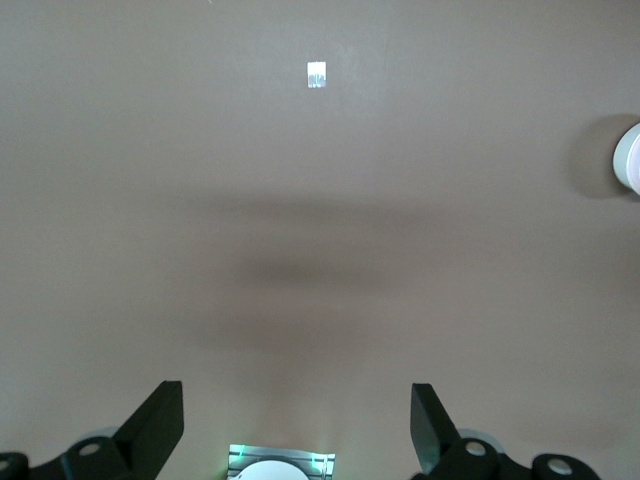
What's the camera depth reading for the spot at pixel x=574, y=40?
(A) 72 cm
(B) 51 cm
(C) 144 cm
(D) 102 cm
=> B
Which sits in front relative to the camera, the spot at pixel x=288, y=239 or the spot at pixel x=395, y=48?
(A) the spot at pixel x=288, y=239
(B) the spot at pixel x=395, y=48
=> B
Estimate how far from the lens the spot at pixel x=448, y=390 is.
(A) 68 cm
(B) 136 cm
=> A
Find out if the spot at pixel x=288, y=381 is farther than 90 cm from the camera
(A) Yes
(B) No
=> B
